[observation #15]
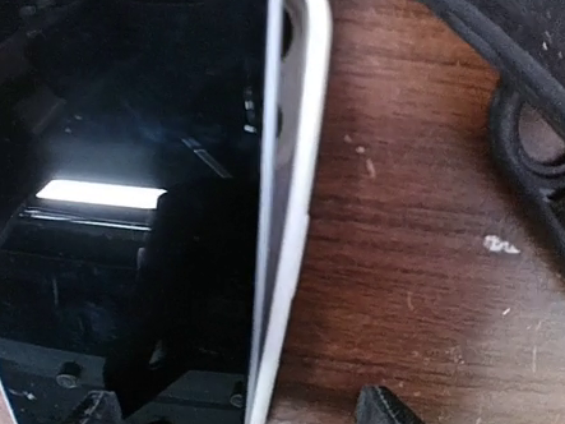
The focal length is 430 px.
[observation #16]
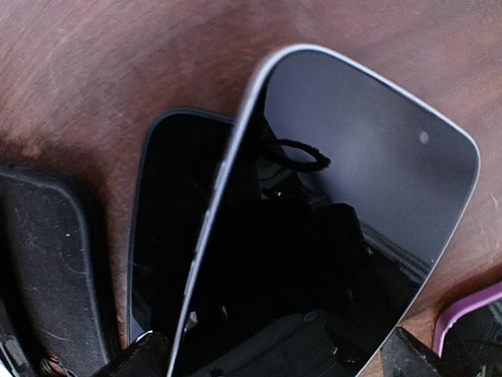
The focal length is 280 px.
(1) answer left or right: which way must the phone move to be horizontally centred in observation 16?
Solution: left
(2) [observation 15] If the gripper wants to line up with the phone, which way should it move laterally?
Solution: left
